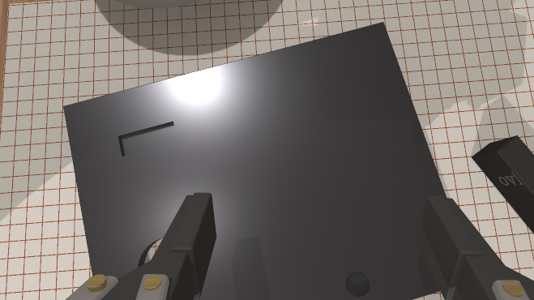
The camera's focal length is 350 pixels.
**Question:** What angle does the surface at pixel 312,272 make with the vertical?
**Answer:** 90 deg

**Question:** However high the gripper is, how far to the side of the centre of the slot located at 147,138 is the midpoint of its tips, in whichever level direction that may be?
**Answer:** 4 inches

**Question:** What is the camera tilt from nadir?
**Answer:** 9 deg

